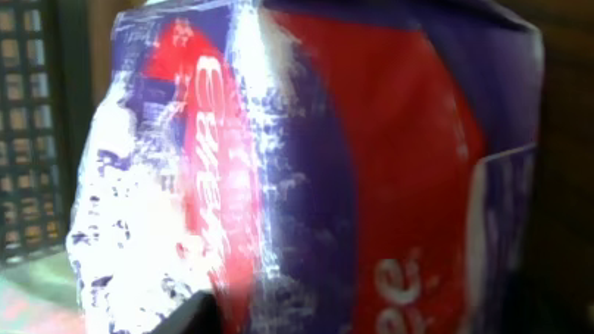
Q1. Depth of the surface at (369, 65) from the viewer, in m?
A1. Measured from the camera, the surface at (369, 65) is 0.061 m away.

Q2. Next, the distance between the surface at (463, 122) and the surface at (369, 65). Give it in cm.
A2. The segment joining the surface at (463, 122) and the surface at (369, 65) has a length of 1.6 cm.

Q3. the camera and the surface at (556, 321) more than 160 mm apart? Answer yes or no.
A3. no

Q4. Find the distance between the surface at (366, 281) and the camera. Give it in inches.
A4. Relative to the camera, the surface at (366, 281) sits at a depth of 2.6 in.

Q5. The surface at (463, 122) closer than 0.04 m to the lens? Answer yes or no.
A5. no

